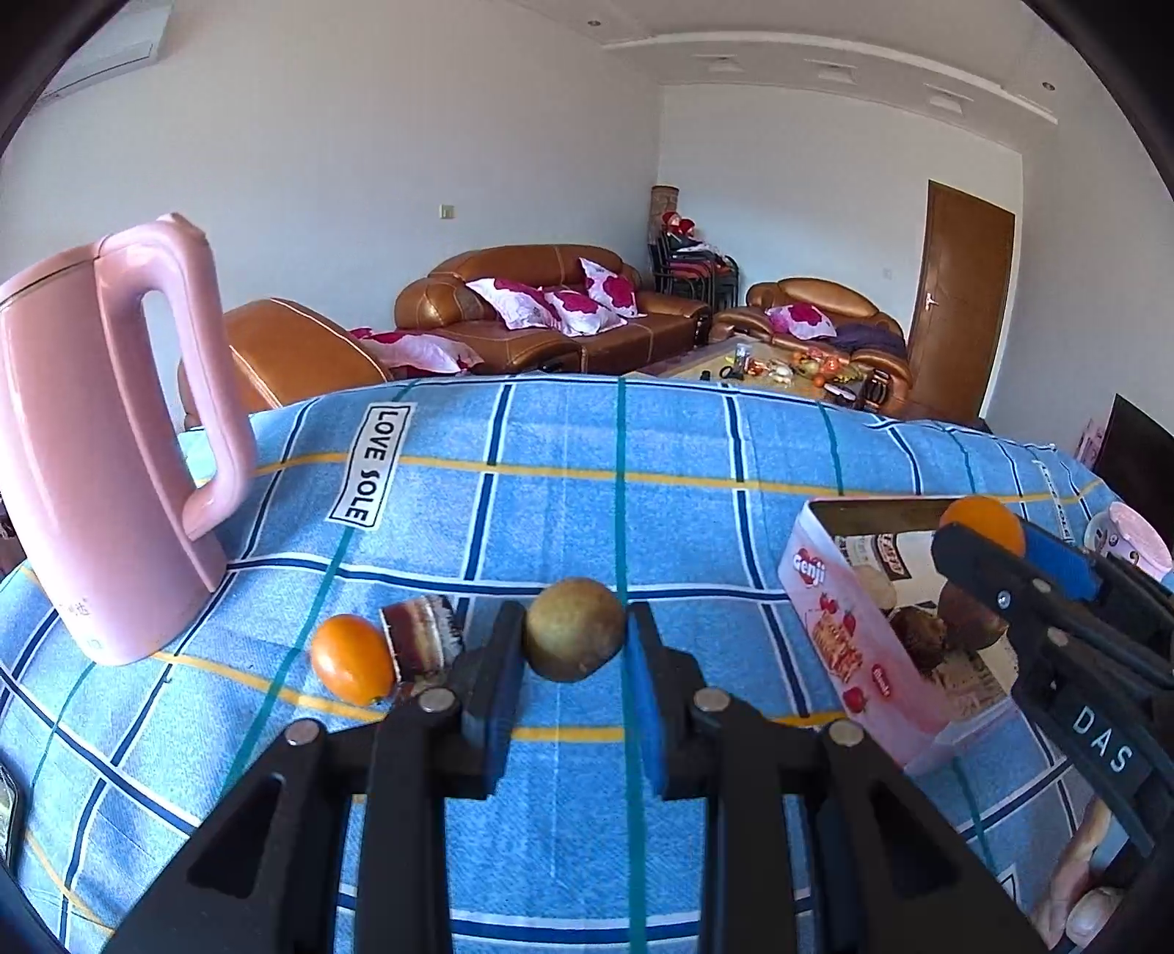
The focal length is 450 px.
The blue checked cloth and the brown-green fruit: which one is nearer to the camera?
A. the brown-green fruit B. the blue checked cloth
-> A
Confirm or deny: the brown-green fruit is wider than 4.1 cm.
A. No B. Yes
-> A
Using depth, how far is the brown-green fruit at [574, 639] from the blue checked cloth at [558, 514]?
A. 7 cm B. 15 cm
-> B
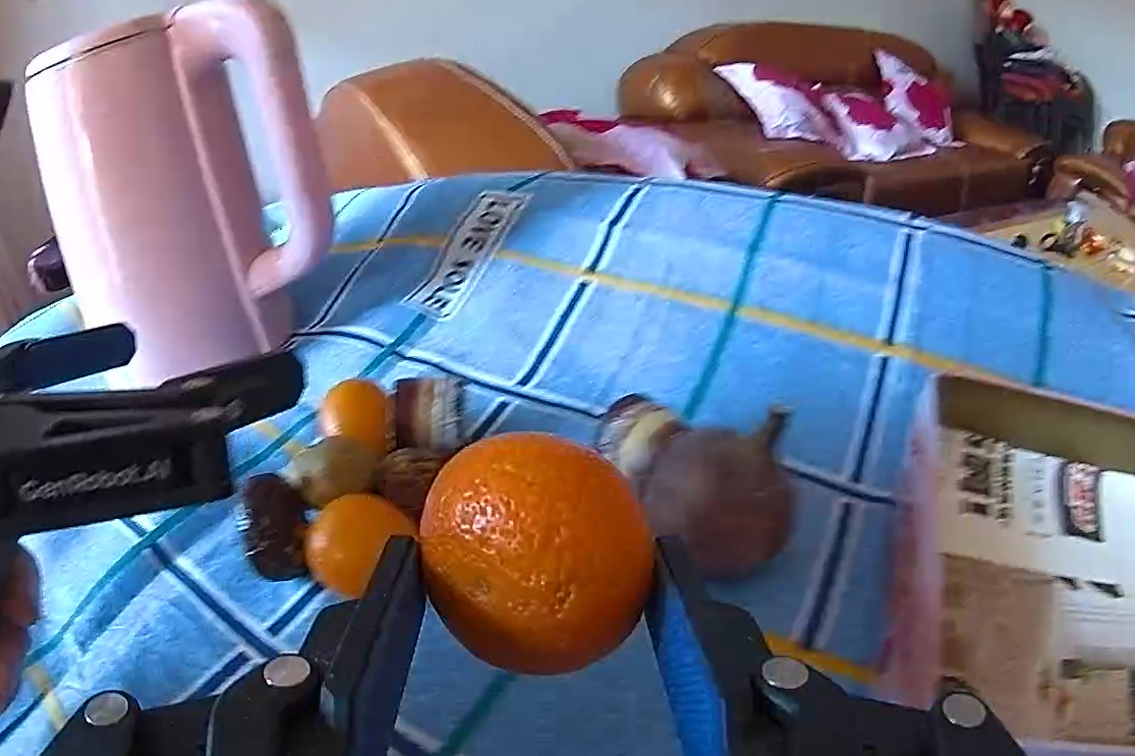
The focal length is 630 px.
Confirm or deny: the orange is wider than 6 cm.
A. No B. Yes
-> A
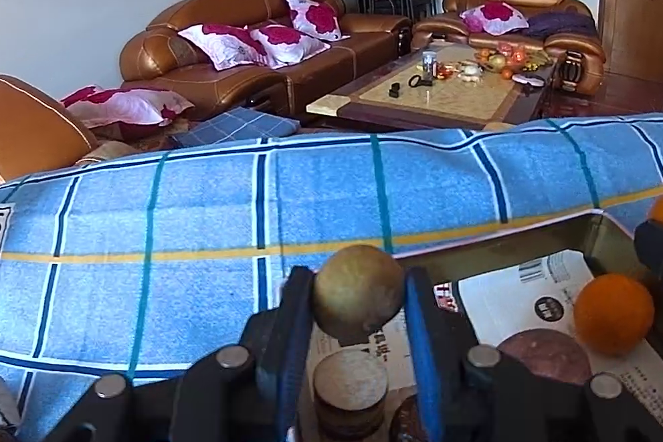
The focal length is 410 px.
Confirm or deny: the round brownish fruit is wider than 5.4 cm.
A. Yes B. No
-> B
